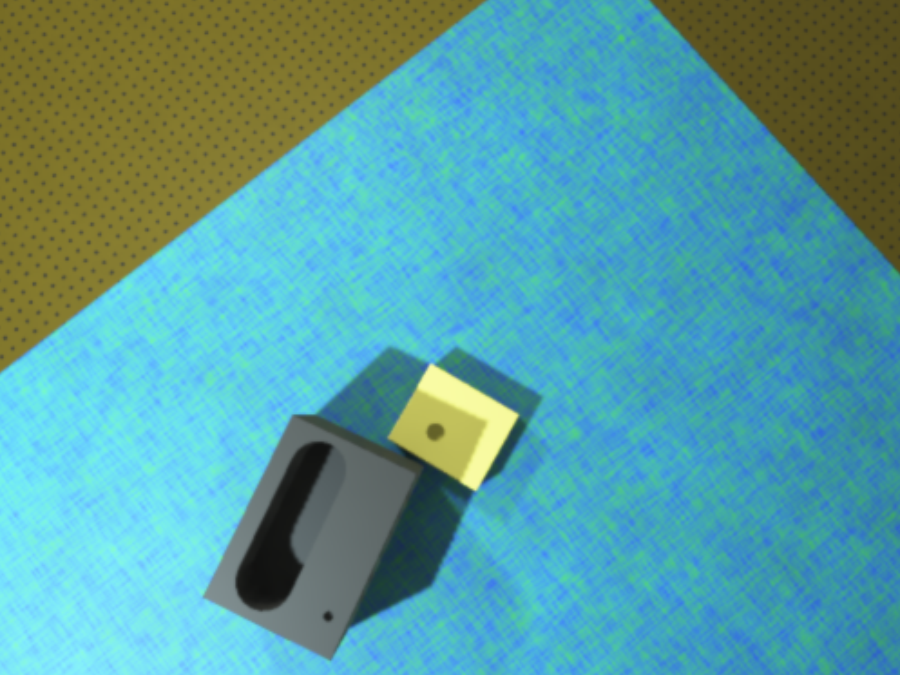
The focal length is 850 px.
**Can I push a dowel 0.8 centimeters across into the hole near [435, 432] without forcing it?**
yes

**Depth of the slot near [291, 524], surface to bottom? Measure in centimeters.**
3.8 centimeters

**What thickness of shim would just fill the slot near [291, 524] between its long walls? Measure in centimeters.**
3.4 centimeters

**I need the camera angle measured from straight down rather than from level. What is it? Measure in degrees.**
5 degrees

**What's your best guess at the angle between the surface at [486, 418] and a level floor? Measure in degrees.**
0 degrees

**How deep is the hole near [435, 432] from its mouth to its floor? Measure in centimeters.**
0.8 centimeters

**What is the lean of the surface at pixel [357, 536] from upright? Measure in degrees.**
90 degrees

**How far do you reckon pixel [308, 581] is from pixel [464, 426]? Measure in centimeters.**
13.5 centimeters

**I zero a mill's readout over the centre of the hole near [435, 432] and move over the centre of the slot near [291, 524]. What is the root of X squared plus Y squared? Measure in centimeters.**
9.6 centimeters

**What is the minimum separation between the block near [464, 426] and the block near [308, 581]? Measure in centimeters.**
0.5 centimeters

